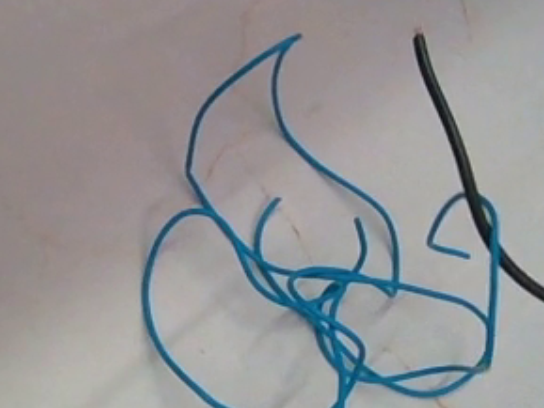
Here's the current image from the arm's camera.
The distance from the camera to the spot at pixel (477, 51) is 30.8 centimeters.
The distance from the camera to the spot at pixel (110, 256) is 20.8 centimeters.
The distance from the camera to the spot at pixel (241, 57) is 25.0 centimeters.
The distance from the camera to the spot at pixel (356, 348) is 24.2 centimeters.
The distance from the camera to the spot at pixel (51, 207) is 20.3 centimeters.
